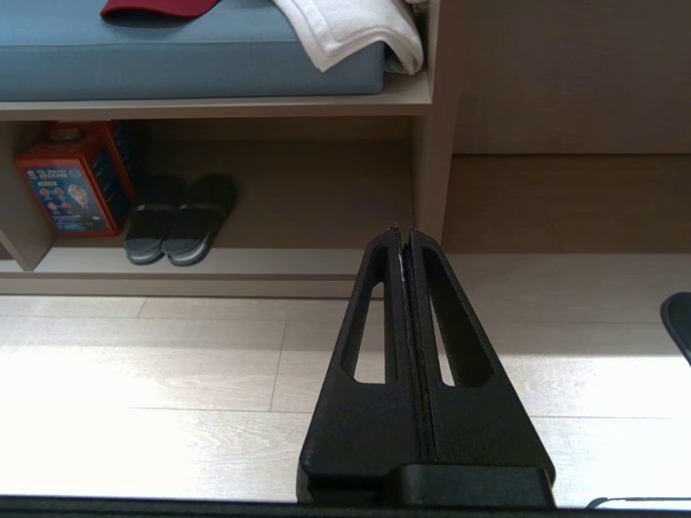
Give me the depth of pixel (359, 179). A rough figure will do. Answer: It's about 113 centimeters away.
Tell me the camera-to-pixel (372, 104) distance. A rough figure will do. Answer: That's 67 centimeters.
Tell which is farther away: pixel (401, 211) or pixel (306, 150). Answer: It would be pixel (306, 150).
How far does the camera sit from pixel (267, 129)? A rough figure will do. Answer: Maybe 124 centimeters.
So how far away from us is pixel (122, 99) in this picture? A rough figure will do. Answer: Roughly 71 centimeters.
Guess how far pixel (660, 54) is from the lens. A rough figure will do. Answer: I'd say 107 centimeters.
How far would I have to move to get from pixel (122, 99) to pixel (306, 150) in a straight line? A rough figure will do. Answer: My estimate is 57 centimeters.
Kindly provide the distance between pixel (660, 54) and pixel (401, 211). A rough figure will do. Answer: Looks like 72 centimeters.
